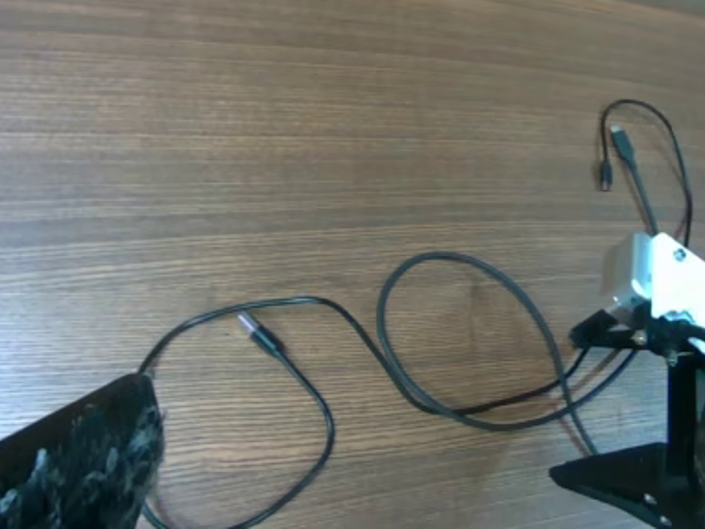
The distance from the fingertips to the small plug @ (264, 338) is 27.0 centimeters.
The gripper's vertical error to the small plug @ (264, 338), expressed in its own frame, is 15.1 centimeters down.
